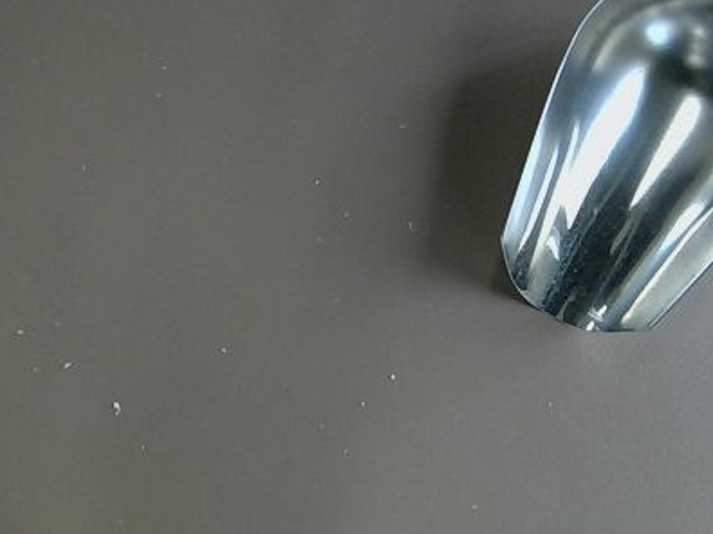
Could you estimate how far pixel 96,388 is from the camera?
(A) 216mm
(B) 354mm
(B)
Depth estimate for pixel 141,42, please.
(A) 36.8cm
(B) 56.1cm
(A)
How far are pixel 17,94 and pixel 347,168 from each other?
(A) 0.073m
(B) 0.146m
(B)
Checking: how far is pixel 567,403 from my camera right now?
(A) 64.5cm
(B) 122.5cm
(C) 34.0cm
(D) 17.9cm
(C)
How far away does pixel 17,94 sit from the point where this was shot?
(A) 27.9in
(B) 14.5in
(B)
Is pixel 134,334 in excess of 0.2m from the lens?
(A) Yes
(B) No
(A)
